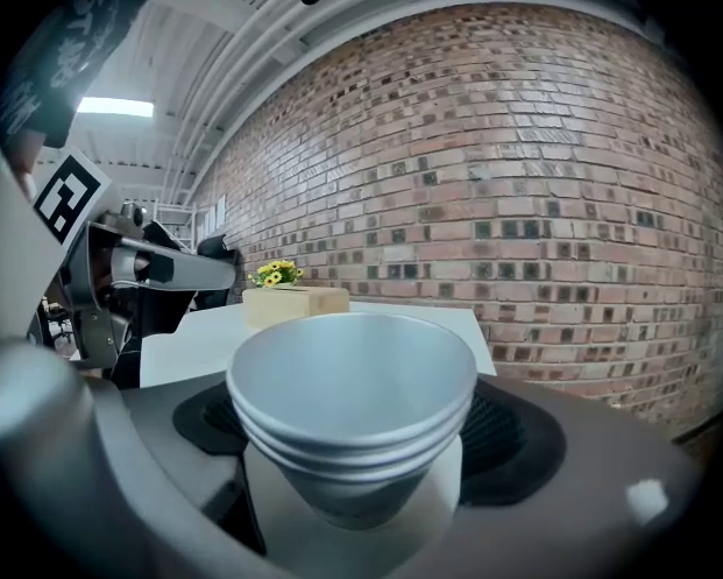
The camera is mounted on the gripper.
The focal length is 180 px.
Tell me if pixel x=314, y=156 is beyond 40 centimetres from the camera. yes
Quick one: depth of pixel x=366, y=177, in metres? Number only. 0.576
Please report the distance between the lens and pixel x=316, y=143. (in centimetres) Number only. 67.0
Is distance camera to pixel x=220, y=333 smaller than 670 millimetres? yes
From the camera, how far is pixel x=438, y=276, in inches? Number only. 19.7
